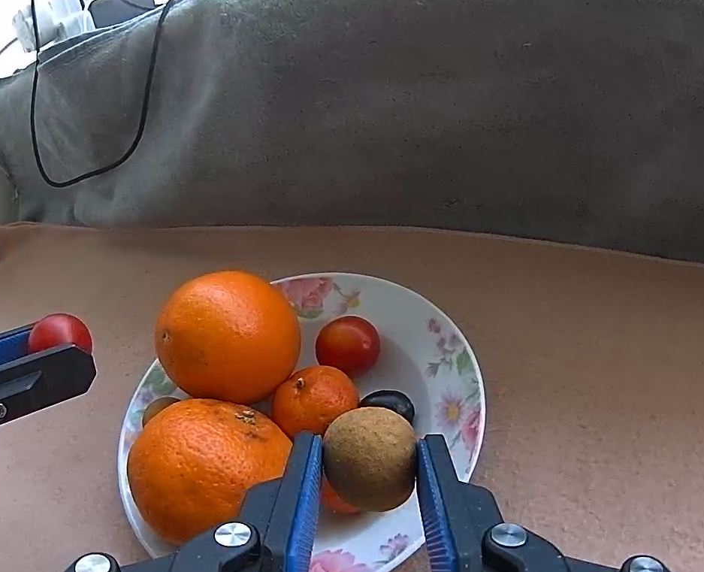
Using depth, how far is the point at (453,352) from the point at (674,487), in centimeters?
12.5 cm

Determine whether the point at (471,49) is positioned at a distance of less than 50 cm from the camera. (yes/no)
Yes

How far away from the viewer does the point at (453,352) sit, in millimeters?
208 mm

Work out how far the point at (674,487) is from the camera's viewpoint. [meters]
0.156 m

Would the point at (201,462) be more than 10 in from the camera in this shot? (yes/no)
No

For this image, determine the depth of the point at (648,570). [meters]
0.057 m

